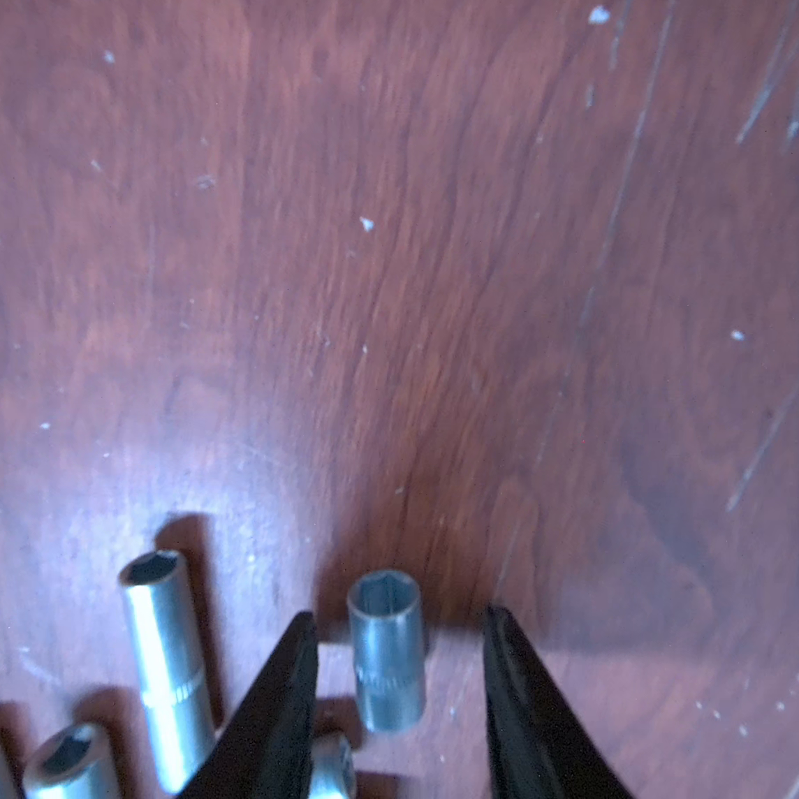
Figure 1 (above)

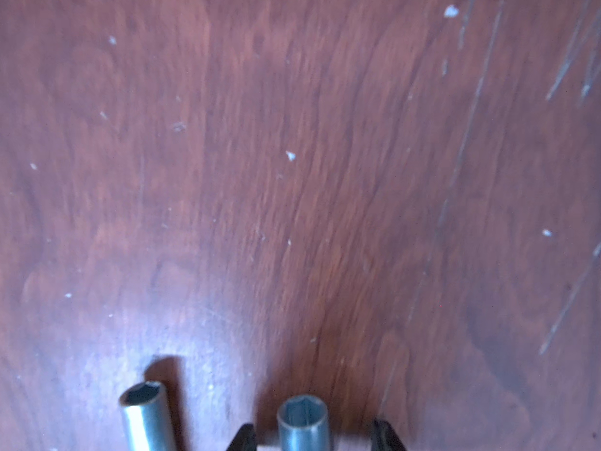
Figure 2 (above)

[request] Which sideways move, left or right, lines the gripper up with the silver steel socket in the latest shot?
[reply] left
